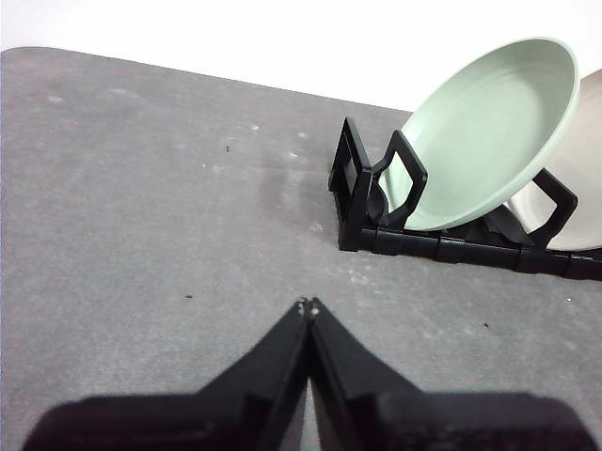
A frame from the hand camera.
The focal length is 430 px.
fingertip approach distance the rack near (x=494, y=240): 27.4 cm.
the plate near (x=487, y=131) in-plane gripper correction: 16.2 cm right and 1.6 cm up.
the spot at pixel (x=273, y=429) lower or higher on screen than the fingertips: Lower.
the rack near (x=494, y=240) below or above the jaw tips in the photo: Above.
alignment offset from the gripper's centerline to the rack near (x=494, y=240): 17.7 cm right and 8.5 cm down.
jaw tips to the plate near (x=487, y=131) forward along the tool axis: 28.9 cm.
